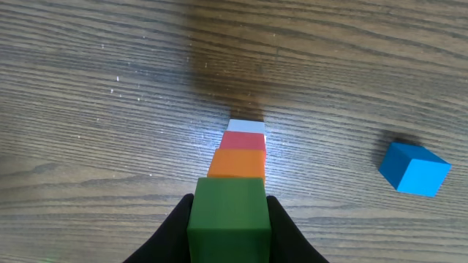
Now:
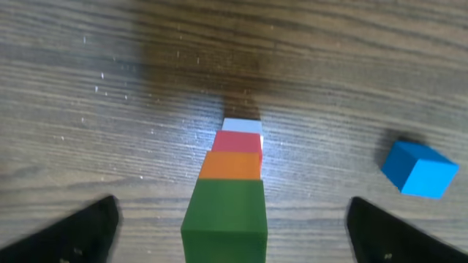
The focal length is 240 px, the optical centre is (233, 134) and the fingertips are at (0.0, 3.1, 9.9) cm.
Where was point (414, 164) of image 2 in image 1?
[409, 163]
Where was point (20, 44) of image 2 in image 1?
[45, 51]
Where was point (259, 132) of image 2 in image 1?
[263, 132]
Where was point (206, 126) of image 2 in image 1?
[212, 127]
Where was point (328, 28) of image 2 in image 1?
[326, 35]
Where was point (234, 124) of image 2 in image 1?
[239, 125]
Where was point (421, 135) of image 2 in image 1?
[416, 136]
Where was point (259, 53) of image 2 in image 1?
[263, 59]
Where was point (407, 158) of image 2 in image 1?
[403, 158]
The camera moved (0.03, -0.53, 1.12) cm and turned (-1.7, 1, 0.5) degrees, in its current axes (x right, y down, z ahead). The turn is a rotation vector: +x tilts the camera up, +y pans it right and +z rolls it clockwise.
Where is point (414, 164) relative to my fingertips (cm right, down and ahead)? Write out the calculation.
In image 1: (409, 163)
Lens distortion: small
Corrected for the turn = (409, 163) rotated by (1.7, -1, -0.5) degrees = (402, 154)
Parallax in x = 402 - 414 = -12 px
Pixels from centre = 402 - 233 = 169 px
Depth = (focal length * move right - pixels from centre * move ahead) / parallax = (240 * 0.03 - 169 * 1.12) / (-12) = (7.2 - 189.28) / (-12) = -182.08 / (-12) = 15.2 cm
Right of the camera = (x - centre x) * depth / focal length = (414 - 233) * 15.2 / 240 = 11.5 cm
Down from the camera = (y - centre y) * depth / focal length = (164 - 134) * 15.2 / 240 = 1.9 cm
From the fingertips = (right, down, depth) - fingertips = (11.5, 1.9, 15.2) - (0.0, 3.1, 9.9) = (11.5, -1.2, 5.3) cm
Between the fingers? no
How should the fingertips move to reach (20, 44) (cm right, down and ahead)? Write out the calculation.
In image 1: (45, 51)
Lens distortion: small
Corrected for the turn = (45, 51) rotated by (1.7, -1, -0.5) degrees = (35, 43)
Parallax in x = 35 - 20 = 15 px
Pixels from centre = 35 - 233 = -198 px
Depth = (focal length * move right - pixels from centre * move ahead) / parallax = (240 * 0.03 - (-198) * 1.12) / 15 = (7.2 - (-221.76)) / 15 = 228.96 / 15 = 15.3 cm
Right of the camera = (x - centre x) * depth / focal length = (20 - 233) * 15.3 / 240 = -13.6 cm
Down from the camera = (y - centre y) * depth / focal length = (44 - 134) * 15.3 / 240 = -5.7 cm
From the fingertips = (right, down, depth) - fingertips = (-13.6, -5.7, 15.3) - (0.0, 3.1, 9.9) = (-13.6, -8.8, 5.4) cm
Between the fingers? no
